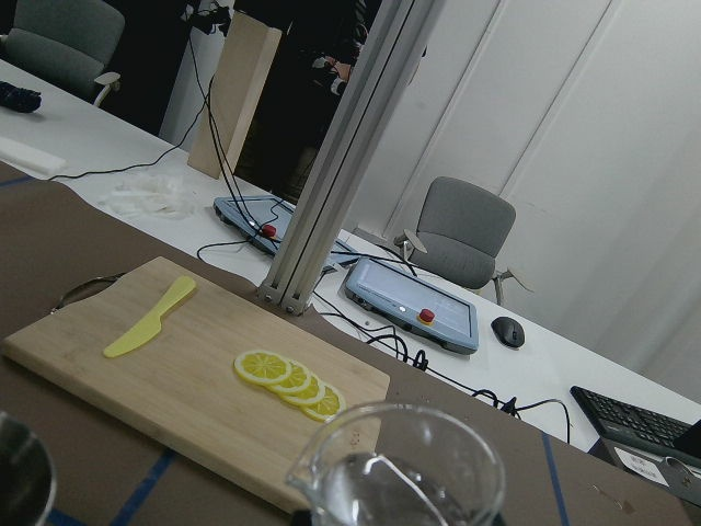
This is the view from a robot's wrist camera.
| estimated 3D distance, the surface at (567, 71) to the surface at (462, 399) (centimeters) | 204.5 |
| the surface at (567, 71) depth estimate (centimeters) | 225.2 |
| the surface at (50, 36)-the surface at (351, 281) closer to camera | surface at (351, 281) |
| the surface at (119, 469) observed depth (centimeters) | 38.8 |
